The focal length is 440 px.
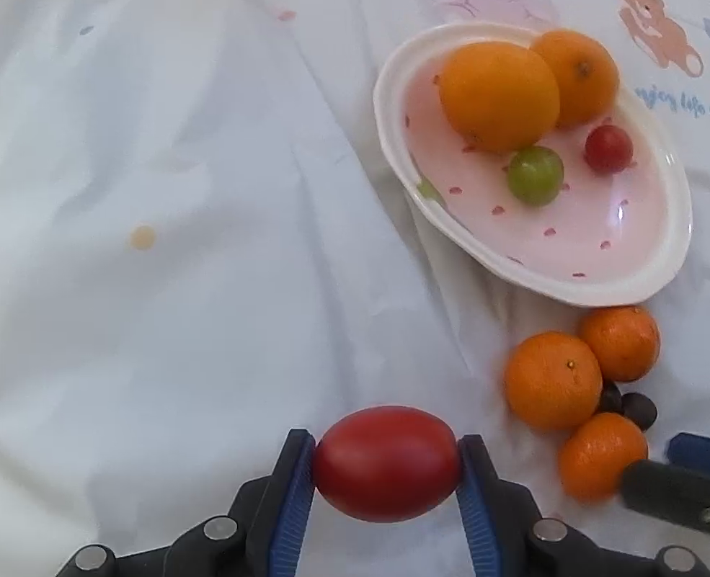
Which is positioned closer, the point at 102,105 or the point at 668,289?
the point at 102,105

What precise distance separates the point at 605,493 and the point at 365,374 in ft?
0.390

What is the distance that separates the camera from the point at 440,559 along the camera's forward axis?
0.515ft

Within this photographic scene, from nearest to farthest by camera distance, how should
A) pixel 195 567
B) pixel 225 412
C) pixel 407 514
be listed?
1. pixel 195 567
2. pixel 407 514
3. pixel 225 412

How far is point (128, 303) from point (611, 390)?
0.726 ft

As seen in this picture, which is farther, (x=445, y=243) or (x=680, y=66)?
(x=680, y=66)

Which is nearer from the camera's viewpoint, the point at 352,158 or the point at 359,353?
the point at 359,353

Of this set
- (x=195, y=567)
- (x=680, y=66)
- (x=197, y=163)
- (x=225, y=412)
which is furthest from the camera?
(x=680, y=66)

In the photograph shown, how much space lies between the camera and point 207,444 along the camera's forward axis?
154 millimetres

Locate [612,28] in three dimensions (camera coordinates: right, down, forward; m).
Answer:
(0.207, -0.226, 0.279)

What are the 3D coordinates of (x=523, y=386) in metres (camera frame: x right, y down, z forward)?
(0.071, 0.040, 0.173)

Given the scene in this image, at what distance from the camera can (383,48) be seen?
24.0cm

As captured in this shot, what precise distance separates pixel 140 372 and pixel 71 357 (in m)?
0.034

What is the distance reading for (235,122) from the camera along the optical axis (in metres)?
0.200

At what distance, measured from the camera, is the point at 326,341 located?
0.175 m

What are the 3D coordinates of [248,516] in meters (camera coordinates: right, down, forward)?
(-0.022, 0.045, 0.078)

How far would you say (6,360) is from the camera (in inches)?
5.94

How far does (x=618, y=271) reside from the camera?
0.204 metres

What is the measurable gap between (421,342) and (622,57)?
28.9cm

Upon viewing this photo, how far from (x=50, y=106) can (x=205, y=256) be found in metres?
0.143

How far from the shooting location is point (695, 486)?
0.099m

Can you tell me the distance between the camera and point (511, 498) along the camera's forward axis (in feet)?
0.268

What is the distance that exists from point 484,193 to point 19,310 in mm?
235
